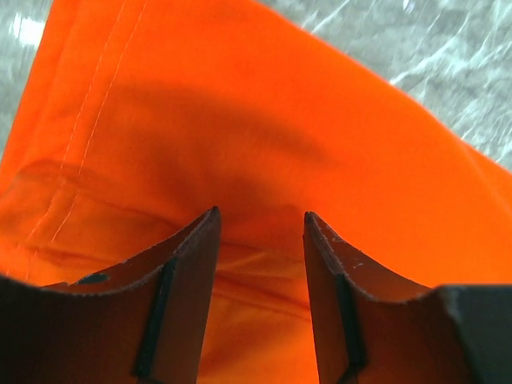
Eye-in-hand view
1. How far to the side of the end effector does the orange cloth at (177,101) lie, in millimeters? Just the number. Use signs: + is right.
-34
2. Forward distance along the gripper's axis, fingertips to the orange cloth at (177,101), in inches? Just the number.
1.2
